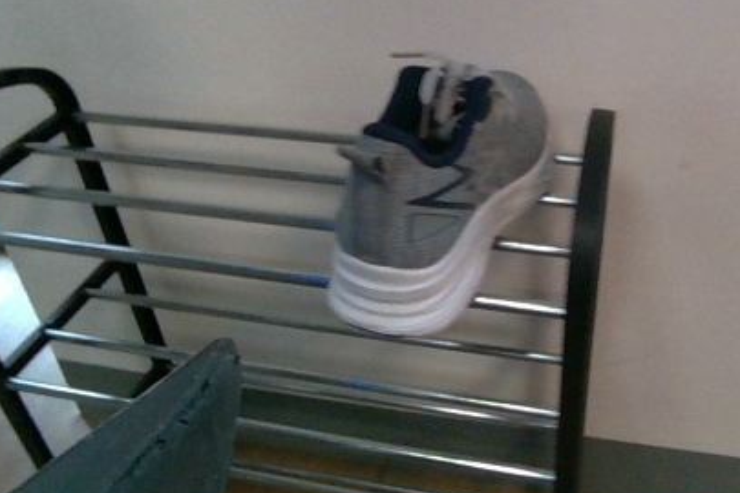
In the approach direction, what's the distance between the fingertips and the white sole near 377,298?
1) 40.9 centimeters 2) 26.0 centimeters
2)
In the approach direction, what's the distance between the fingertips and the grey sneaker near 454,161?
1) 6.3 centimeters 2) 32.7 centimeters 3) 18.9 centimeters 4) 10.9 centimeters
2)
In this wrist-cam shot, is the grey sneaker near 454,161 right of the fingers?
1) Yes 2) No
2)
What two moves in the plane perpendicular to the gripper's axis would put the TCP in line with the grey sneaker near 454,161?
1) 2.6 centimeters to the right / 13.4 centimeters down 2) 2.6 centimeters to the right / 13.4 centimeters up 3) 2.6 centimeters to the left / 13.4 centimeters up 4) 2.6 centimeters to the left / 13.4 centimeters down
4)
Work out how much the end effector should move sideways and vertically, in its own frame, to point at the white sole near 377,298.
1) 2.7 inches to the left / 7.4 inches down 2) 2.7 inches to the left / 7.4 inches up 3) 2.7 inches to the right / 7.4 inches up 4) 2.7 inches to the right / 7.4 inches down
1)
